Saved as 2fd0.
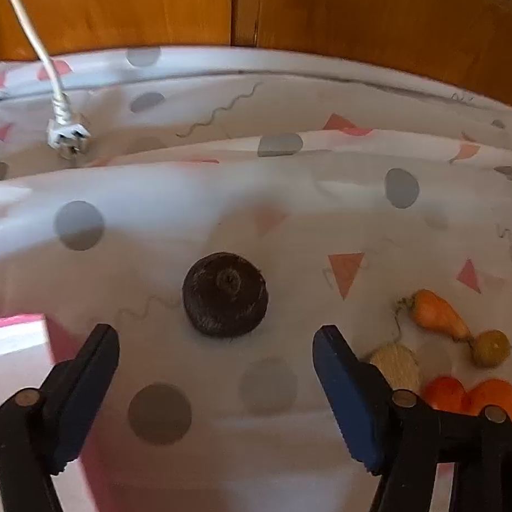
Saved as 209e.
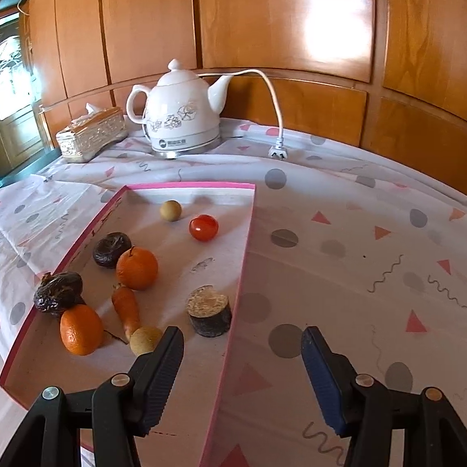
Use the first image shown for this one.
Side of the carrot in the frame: right.
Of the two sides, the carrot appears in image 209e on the left.
